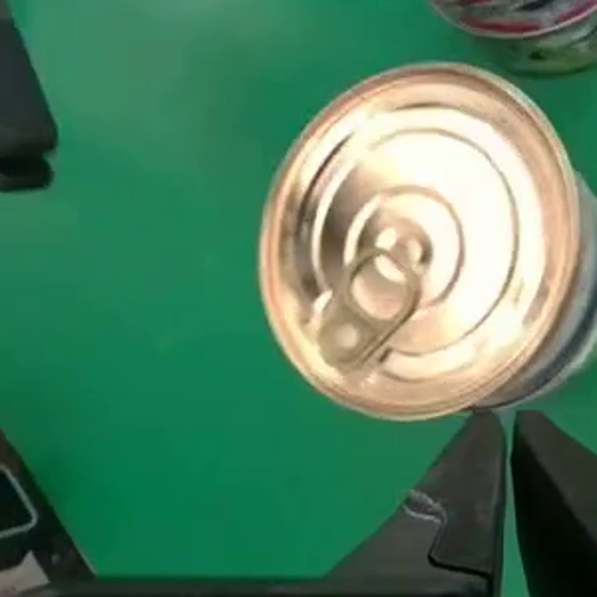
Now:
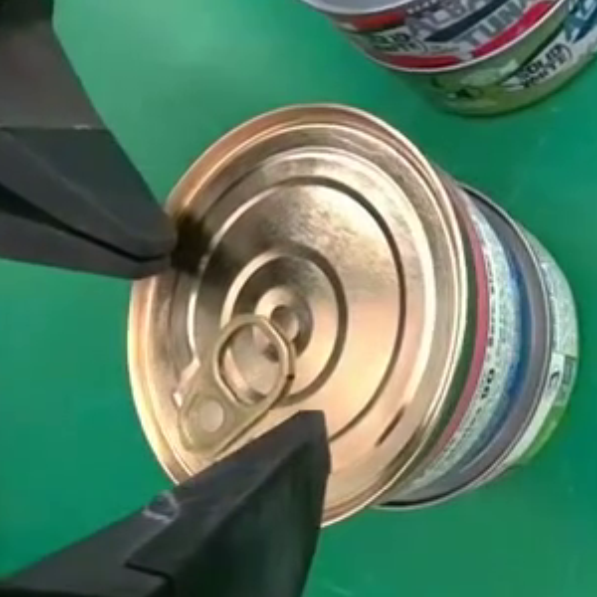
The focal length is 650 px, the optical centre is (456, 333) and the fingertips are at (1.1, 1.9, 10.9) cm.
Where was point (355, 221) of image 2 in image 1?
[470, 165]
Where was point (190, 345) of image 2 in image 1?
[318, 277]
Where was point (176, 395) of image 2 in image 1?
[312, 321]
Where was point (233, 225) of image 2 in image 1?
[353, 170]
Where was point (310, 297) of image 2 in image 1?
[429, 228]
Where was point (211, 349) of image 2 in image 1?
[341, 280]
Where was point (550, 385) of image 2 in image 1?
out of view
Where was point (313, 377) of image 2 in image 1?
[439, 293]
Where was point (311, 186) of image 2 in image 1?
[426, 135]
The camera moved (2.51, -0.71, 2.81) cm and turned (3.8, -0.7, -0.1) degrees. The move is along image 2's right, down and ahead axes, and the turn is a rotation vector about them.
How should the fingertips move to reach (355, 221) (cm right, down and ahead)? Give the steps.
Match in image 1: (470, 165)
Lens distortion: small
Without the rotation = (470, 165) rotated by (-3.8, 0.7, 0.1) degrees = (478, 210)
Disparity in x = 478 - 355 = 123 px
Pixels from centre = 478 - 456 = 22 px
Depth = (focal length × move right - pixels from centre × move ahead) / disparity = (650 × 2.51 - 22 × 2.81) / 123 = (1631.5 - 61.82) / 123 = 1569.68 / 123 = 12.8 cm
Right of the camera = (x - centre x) × depth / focal length = (355 - 456) × 12.8 / 650 = -2.0 cm
Down from the camera = (y - centre y) × depth / focal length = (221 - 333) × 12.8 / 650 = -2.2 cm
From the fingertips = (right, down, depth) - fingertips = (-2.0, -2.2, 12.8) - (1.1, 1.9, 10.9) = (-3.1, -4.1, 1.9) cm
Between the fingers? no
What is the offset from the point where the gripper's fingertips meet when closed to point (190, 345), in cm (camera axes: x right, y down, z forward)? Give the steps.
Match in image 1: (318, 277)
Lens distortion: small
Without the rotation = (318, 277) rotated by (-3.8, 0.7, 0.1) degrees = (327, 320)
Disparity in x = 327 - 190 = 137 px
Pixels from centre = 327 - 456 = -129 px
Depth = (focal length × move right - pixels from centre × move ahead) / disparity = (650 × 2.51 - (-129) × 2.81) / 137 = (1631.5 - (-362.49)) / 137 = 1993.99 / 137 = 14.6 cm
Right of the camera = (x - centre x) × depth / focal length = (190 - 456) × 14.6 / 650 = -6.0 cm
Down from the camera = (y - centre y) × depth / focal length = (345 - 333) × 14.6 / 650 = 0.3 cm
From the fingertips = (right, down, depth) - fingertips = (-6.0, 0.3, 14.6) - (1.1, 1.9, 10.9) = (-7.1, -1.6, 3.7) cm
Between the fingers? no
